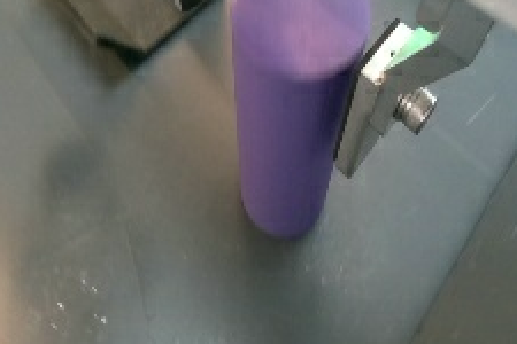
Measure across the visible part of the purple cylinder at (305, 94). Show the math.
Physical size ≈ 4.1 cm
Opposite edges: (235, 94), (345, 94)
Size in pixels = 345 - 235 = 110 px
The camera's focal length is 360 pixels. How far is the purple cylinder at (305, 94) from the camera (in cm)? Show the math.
Depth = focal length × physical size / size in pixels = 360 × 4.1 / 110 = 13.4 cm
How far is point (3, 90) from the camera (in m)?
0.244
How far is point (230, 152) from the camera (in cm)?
21.9
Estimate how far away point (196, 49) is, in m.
0.256
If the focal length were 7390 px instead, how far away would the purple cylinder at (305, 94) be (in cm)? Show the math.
Depth = focal length × physical size / size in pixels = 7390 × 4.1 / 110 = 275.4 cm
